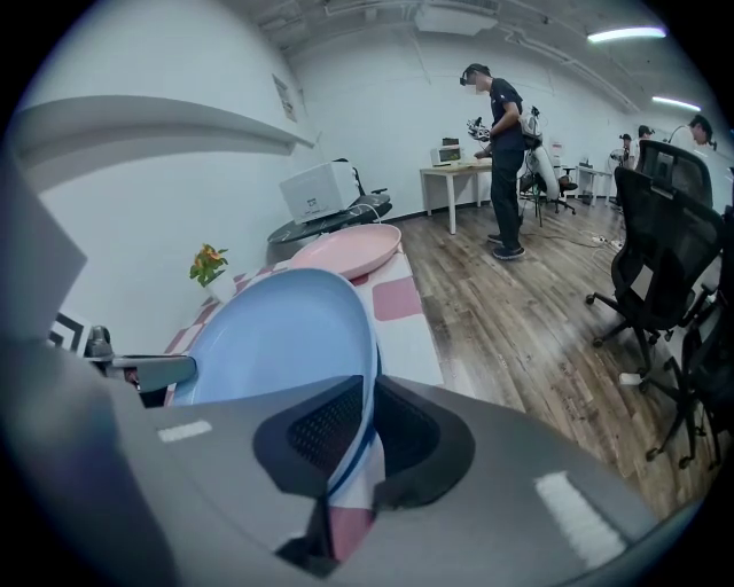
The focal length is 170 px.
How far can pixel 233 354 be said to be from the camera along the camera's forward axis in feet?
0.515

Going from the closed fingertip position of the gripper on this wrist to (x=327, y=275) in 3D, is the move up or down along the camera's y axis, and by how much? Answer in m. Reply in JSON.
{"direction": "up", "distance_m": 0.067}

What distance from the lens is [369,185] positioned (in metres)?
2.292

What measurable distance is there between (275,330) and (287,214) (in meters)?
1.390

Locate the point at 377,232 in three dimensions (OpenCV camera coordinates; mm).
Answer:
(19, -144, 413)

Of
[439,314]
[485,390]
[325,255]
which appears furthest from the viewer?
[439,314]

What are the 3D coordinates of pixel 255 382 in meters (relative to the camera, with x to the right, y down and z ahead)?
(-0.119, 0.096, 0.147)

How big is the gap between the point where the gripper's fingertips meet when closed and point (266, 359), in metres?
0.115

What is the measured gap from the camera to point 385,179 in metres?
2.249

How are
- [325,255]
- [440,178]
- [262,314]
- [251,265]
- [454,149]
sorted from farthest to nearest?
[440,178] > [454,149] > [251,265] > [325,255] > [262,314]

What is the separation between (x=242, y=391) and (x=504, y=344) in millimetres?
1071

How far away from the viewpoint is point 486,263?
1314mm

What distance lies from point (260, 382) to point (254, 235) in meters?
1.010

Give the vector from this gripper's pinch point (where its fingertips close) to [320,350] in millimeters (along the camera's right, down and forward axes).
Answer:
(-38, 1, 41)

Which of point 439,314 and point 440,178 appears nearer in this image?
point 439,314

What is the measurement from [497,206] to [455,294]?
0.833m

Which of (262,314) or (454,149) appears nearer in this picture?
(262,314)

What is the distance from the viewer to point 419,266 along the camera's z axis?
4.994 ft

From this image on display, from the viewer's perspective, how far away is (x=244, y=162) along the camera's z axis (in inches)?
31.79

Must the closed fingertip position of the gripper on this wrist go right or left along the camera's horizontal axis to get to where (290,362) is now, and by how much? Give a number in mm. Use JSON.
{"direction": "left", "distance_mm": 70}

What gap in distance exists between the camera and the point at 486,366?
71.5cm

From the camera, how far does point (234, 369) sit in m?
0.152

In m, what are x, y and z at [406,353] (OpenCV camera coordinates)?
(0.036, 0.063, 0.163)

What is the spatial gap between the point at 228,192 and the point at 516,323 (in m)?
1.775

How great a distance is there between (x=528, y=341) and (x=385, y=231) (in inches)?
38.57

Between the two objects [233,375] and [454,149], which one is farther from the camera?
[454,149]

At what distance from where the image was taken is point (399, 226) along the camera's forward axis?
243.3cm
